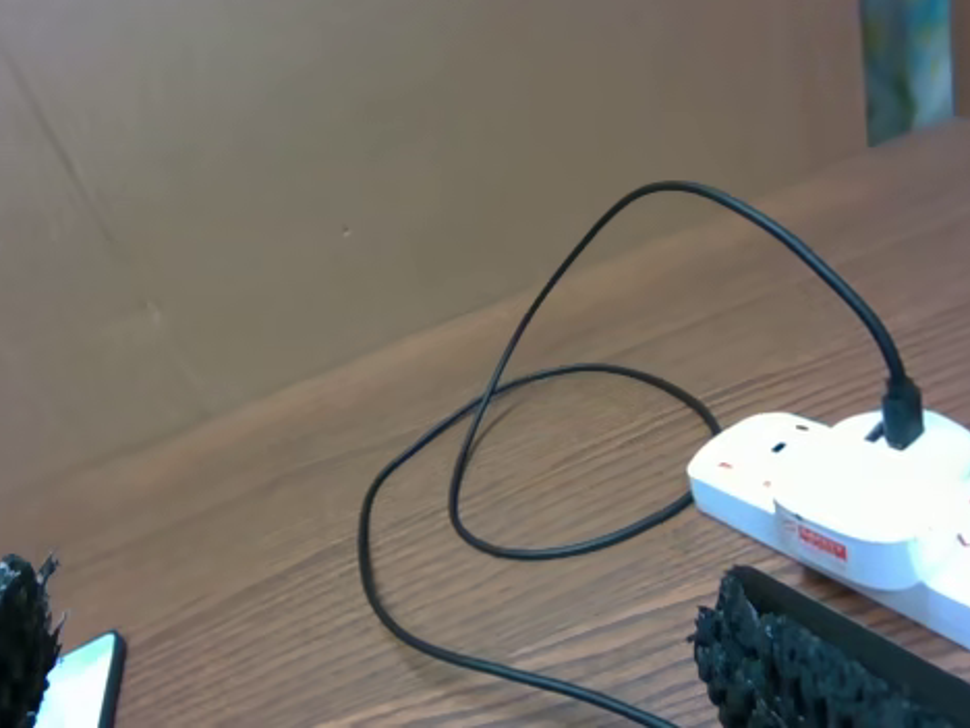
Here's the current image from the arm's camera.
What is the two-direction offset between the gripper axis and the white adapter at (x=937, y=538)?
Right by 19.0 centimetres / down by 8.4 centimetres.
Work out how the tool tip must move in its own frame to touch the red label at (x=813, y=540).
Right by 15.7 centimetres / down by 9.6 centimetres / forward by 12.7 centimetres.
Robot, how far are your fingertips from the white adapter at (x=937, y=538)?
23.7 centimetres.
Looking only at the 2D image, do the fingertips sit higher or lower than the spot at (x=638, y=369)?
Lower.
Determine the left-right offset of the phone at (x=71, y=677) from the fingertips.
Left by 18.7 centimetres.
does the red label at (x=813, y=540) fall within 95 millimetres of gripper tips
No.
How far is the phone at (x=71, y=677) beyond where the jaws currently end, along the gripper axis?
20.2 centimetres.
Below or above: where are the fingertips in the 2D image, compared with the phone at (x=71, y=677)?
Above.
